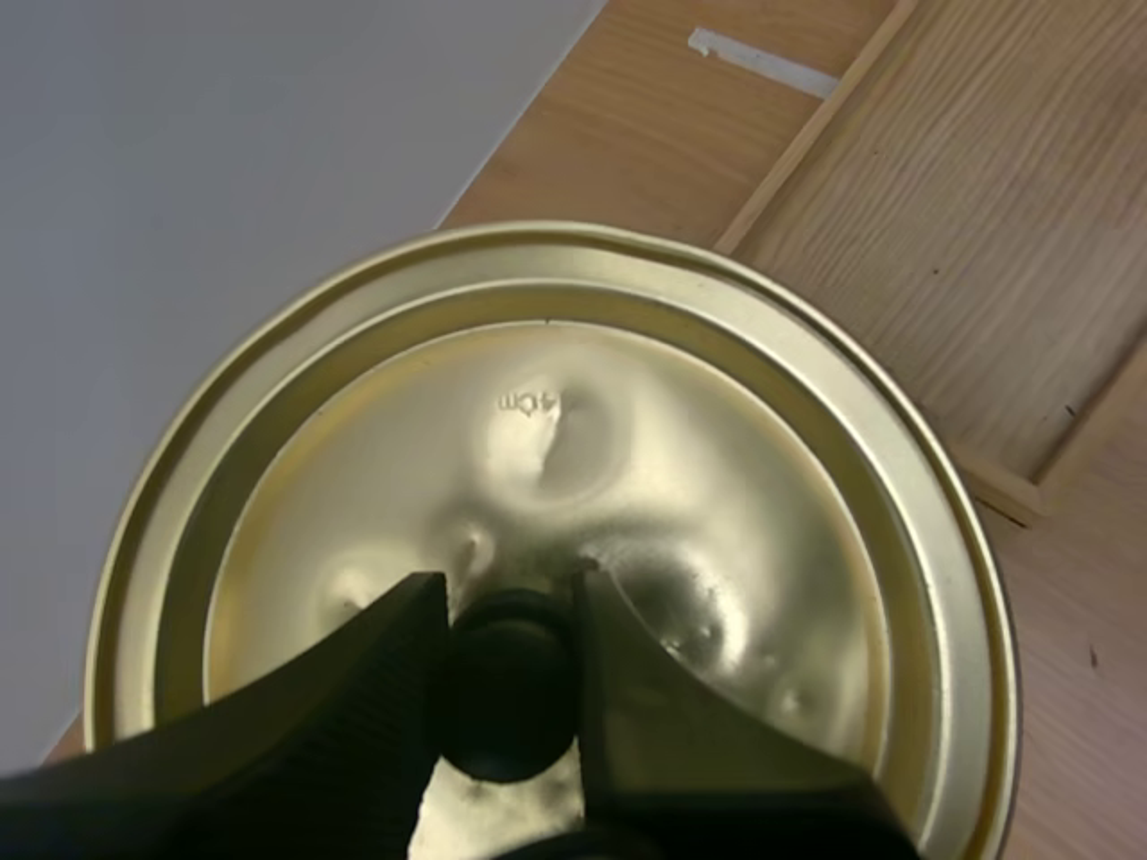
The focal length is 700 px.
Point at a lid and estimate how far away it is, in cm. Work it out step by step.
Location: (508, 402)
Edge pixels: (152, 460), (994, 572)
Size in the image = √((994 - 152)² + (572 - 460)²) = 849 px
Physical size ≈ 15.9 cm
Depth = focal length × physical size / size in the image = 700 × 15.9 / 849 = 13.1 cm
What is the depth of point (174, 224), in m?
0.265
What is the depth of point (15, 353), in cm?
24.6
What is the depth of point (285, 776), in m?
0.067
